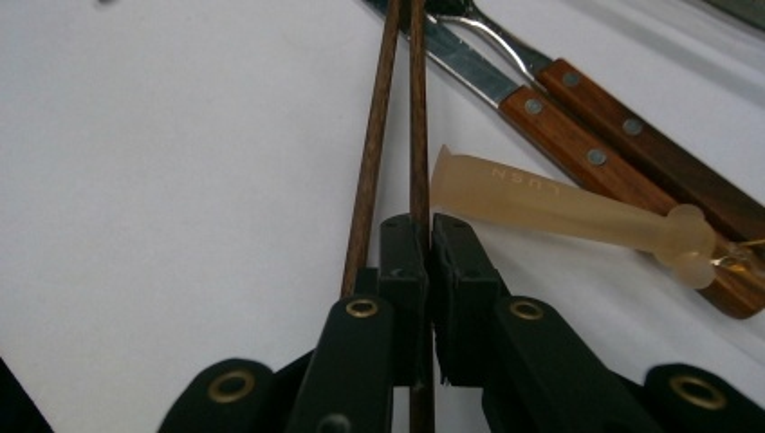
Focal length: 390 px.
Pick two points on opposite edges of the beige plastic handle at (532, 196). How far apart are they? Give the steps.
Physical size ≈ 8.1 cm
Edges: (435, 166), (712, 253)
Size in the image = √((712 - 435)² + (253 - 166)²) = 290 px
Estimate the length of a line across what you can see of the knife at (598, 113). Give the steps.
Physical size ≈ 1.4 cm
Edges: (589, 127), (612, 95)
Size in the image = √((612 - 589)² + (127 - 95)²) = 39 px
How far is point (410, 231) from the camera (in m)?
0.093
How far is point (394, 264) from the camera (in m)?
0.078
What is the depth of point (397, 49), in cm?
15.9
